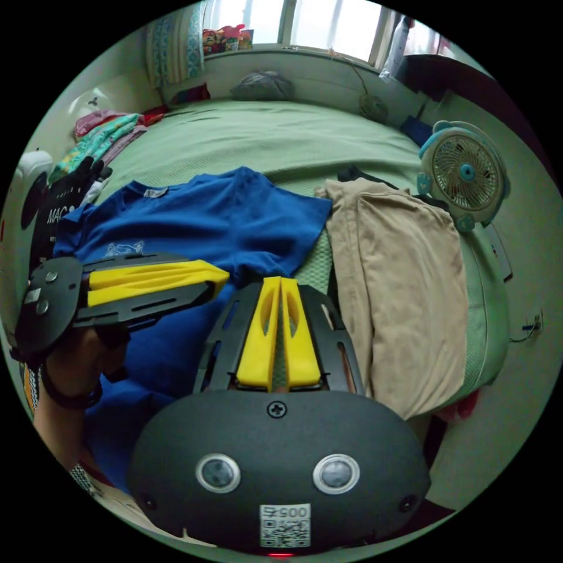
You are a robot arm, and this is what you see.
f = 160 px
**Question:** Work out how far the shirt at column 223, row 217 is from the camera's viewpoint.
Options: 47.5cm | 22.8cm
**Answer:** 22.8cm

**Question:** distance from camera to the surface at column 162, row 385?
Options: 21.4cm | 15.1cm
**Answer:** 15.1cm

**Question:** Looking at this photo, what's the depth of the surface at column 359, row 214?
Options: 19.8cm | 28.8cm
**Answer:** 19.8cm

